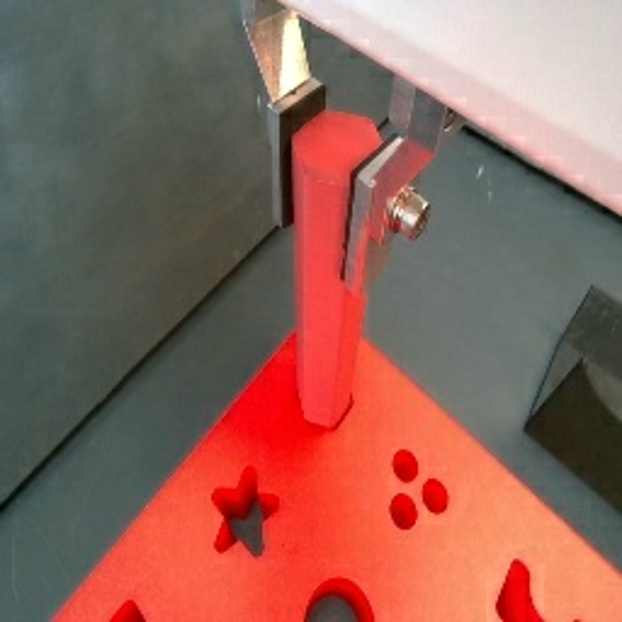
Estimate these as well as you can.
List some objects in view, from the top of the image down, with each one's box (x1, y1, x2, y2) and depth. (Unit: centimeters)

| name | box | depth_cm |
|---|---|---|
| black plastic block | [525, 289, 622, 513] | 24.3 |
| red board with holes | [56, 338, 622, 622] | 22.0 |

